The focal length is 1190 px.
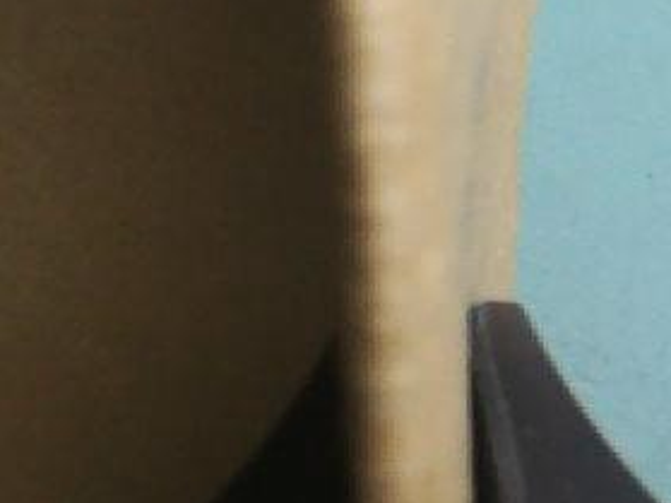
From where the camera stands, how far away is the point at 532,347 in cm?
10.8

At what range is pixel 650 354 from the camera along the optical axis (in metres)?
0.41

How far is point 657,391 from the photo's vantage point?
40.6 centimetres

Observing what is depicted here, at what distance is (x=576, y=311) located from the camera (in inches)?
16.03

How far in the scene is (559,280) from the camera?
40.9 centimetres

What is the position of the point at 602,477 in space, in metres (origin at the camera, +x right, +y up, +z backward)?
(0.019, -0.016, -0.088)

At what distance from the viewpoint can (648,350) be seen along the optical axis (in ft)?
1.34

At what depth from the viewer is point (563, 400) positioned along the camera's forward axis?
0.324ft

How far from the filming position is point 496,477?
88 mm

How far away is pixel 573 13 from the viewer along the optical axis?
1.405 feet

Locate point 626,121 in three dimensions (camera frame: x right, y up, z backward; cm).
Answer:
(10.5, 4.6, -42.3)
